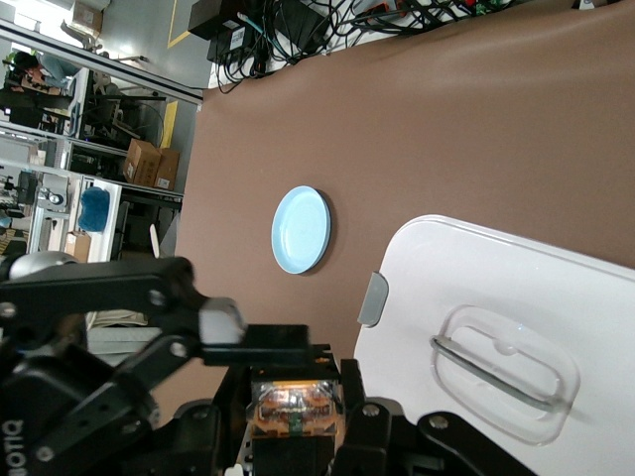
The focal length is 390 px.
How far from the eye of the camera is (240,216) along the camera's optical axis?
1030mm

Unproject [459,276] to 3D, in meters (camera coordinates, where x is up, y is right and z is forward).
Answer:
(-0.037, 0.141, 0.386)

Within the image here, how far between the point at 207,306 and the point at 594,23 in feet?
1.844

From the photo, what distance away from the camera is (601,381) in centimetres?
28.9

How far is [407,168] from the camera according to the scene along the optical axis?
63.8 cm

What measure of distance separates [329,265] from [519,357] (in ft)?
1.465

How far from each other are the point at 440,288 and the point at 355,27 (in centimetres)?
61.5

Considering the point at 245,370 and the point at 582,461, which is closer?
the point at 245,370

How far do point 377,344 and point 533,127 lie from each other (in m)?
0.343

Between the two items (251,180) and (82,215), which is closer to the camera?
(251,180)

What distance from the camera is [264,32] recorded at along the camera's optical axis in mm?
1043

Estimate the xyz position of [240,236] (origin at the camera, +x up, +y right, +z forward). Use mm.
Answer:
(8, -210, 1018)

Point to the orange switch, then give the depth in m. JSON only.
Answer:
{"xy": [295, 409], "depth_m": 0.140}

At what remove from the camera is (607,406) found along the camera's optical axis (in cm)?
28.5

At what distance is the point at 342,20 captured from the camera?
31.93 inches

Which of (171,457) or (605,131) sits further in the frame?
(605,131)

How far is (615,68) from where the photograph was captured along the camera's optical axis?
43.4 centimetres

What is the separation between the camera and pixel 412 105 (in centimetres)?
64.4
